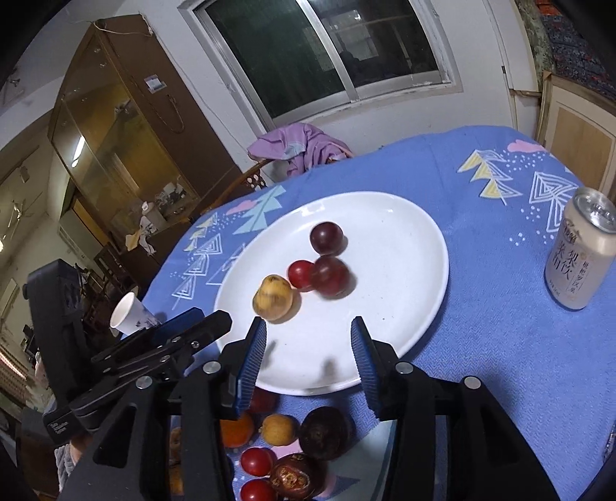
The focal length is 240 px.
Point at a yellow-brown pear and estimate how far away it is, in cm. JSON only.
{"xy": [272, 297], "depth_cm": 22.1}
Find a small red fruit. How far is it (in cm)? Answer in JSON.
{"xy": [300, 273], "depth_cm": 24.7}
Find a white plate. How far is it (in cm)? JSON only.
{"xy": [416, 247], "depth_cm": 22.5}
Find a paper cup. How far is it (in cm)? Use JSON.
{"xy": [129, 316], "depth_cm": 28.4}
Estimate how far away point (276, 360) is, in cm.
20.9
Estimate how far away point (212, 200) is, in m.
1.14
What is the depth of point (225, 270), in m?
0.38
